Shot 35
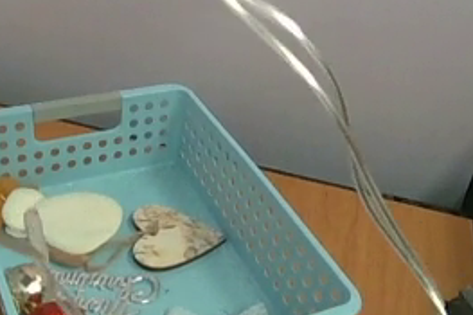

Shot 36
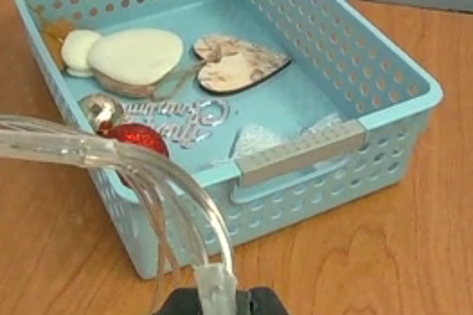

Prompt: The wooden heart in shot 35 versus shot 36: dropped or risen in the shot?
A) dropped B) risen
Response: A

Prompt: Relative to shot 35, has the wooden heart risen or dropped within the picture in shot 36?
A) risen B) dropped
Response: A

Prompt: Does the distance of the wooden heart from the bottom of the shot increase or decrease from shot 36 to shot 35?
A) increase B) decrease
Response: B

